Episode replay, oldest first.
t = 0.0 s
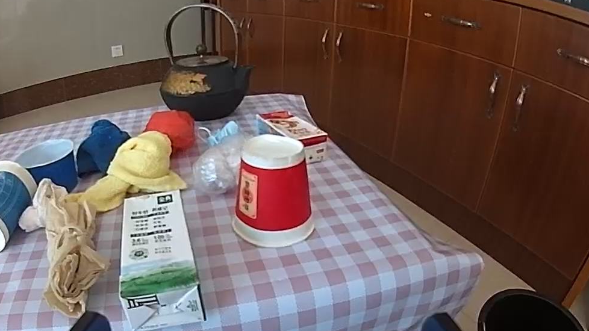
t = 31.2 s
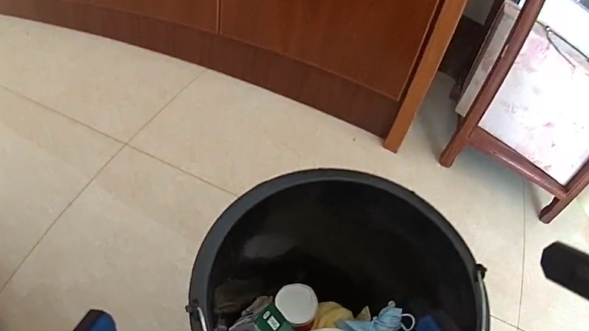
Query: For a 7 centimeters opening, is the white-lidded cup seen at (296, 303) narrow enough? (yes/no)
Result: yes
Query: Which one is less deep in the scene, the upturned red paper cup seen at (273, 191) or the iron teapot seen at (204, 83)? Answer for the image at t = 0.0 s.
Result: The upturned red paper cup, it seems.
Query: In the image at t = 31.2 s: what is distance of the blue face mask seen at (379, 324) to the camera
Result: The blue face mask seen at (379, 324) sits about 37.8 centimeters away.
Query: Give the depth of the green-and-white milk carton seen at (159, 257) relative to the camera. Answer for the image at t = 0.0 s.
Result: Roughly 24.8 centimeters from the viewpoint.
